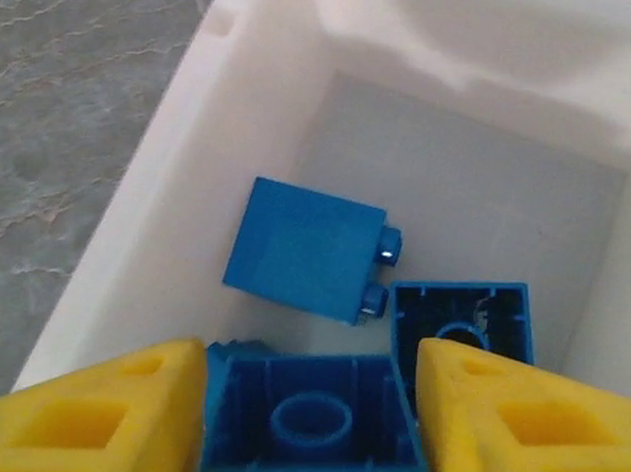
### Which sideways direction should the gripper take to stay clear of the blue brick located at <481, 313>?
left

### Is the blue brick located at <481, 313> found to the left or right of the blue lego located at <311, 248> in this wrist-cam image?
right

